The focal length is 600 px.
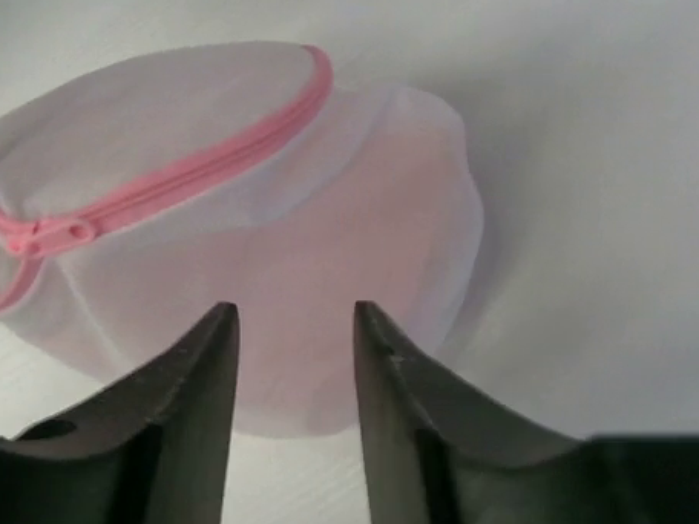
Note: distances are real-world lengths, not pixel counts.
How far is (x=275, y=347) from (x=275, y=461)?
0.058 m

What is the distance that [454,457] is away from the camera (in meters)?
0.064

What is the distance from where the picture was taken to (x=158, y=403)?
0.085m

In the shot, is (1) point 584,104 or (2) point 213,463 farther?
(1) point 584,104

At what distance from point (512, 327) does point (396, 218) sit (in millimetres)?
69

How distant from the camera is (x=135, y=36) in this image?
1.142 ft

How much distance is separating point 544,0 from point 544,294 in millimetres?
139

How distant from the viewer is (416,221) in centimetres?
27.1

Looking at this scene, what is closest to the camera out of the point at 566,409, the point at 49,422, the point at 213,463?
the point at 49,422

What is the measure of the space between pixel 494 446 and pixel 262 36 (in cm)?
29.9

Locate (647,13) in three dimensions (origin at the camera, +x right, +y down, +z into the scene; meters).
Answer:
(0.133, -0.111, 0.270)

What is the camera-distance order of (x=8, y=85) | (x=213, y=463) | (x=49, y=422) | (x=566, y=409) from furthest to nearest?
(x=8, y=85) → (x=566, y=409) → (x=213, y=463) → (x=49, y=422)

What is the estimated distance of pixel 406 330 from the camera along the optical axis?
267 millimetres

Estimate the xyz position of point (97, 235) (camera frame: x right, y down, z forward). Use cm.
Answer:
(-7.2, -0.8, 16.7)

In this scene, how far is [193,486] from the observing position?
92 mm

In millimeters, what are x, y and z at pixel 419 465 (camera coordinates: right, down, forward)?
(8, 24, 74)

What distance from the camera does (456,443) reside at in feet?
0.235

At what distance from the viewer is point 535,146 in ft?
0.904

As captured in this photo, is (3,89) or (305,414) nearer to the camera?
(305,414)

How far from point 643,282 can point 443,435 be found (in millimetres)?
212

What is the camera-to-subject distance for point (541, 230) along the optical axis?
270 mm

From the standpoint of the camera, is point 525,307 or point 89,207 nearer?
point 89,207

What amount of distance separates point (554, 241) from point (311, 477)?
153 millimetres
